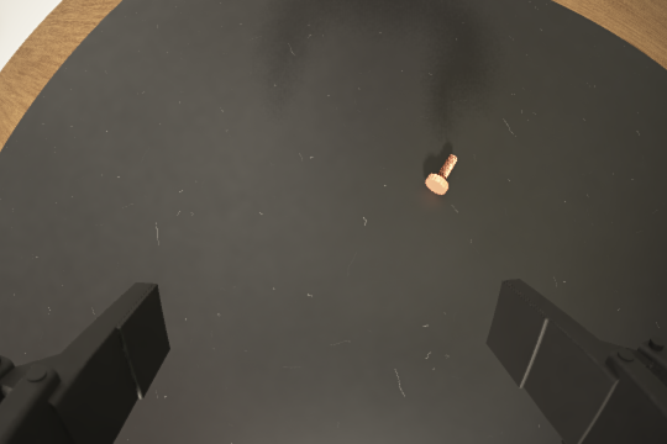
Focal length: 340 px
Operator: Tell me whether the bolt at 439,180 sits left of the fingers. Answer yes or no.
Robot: No.
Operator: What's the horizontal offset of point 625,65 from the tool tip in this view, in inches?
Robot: The lateral offset of point 625,65 from the gripper fingertips is 12.5 inches right.
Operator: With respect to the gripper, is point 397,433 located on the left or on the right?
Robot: To bring the tool in line with point 397,433, nudge it right.
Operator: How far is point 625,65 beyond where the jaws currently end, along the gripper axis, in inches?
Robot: The approach-axis offset between the TCP and point 625,65 is 6.1 inches.
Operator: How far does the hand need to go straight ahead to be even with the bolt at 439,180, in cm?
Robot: Moving straight along its axis, the tool tip reaches the level of the bolt at 439,180 after 10.4 centimeters.
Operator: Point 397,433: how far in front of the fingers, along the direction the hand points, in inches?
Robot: Ignoring sideways offset, point 397,433 is ahead of the fingertips along the approach axis by 1.5 inches.
